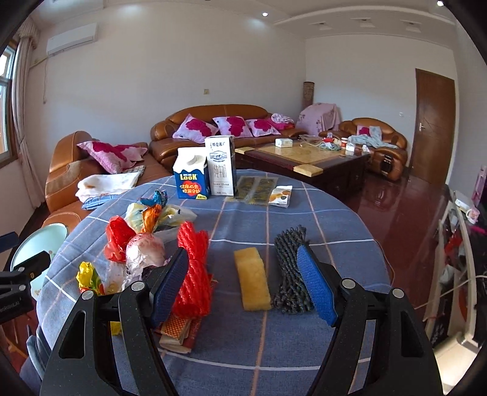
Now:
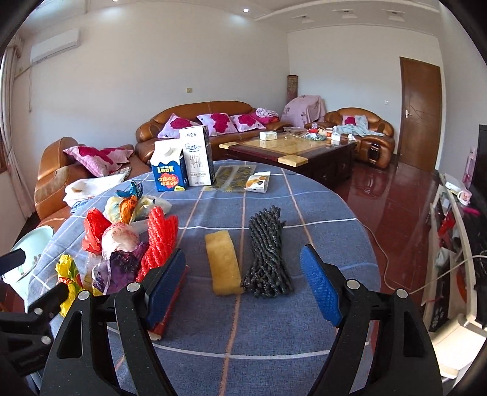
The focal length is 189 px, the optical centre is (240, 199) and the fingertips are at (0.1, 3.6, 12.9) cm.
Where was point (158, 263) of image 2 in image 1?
[193, 281]
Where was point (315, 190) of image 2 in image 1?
[336, 208]
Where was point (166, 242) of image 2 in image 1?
[198, 260]
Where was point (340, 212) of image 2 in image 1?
[359, 232]
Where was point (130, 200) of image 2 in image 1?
[154, 209]
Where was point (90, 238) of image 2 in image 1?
[113, 247]
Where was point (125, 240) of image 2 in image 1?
[152, 252]
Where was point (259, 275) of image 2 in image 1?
[289, 294]
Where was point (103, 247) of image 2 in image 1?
[127, 258]
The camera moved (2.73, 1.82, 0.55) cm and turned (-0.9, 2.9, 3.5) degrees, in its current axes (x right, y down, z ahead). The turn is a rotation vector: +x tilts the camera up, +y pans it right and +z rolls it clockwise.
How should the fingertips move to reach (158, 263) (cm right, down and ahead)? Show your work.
In image 1: (193, 281)
Lens distortion: too large to triangulate
Estimated depth ~ 15.2 cm
Right of the camera ~ -7.4 cm
Down from the camera ~ 5.8 cm
From the fingertips = (right, down, depth) - fingertips = (-7.4, 5.8, 15.2) - (0.1, 3.6, 12.9) = (-7.5, 2.2, 2.3) cm
If I closed now, would that point be between the fingertips? no
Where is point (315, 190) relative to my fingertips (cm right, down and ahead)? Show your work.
In image 1: (336, 208)
Lens distortion: small
With the camera's turn undone = (336, 208) rotated by (0.9, -2.9, -3.5) degrees = (324, 199)
Disparity in x = 324 - 315 = 9 px, too small to triangulate
Estimated depth ~ 33.5 cm
Right of the camera ~ 14.1 cm
Down from the camera ~ -1.7 cm
From the fingertips = (right, down, depth) - fingertips = (14.1, -1.7, 33.5) - (0.1, 3.6, 12.9) = (14.0, -5.3, 20.6) cm
If I closed now, would that point be between the fingertips? no
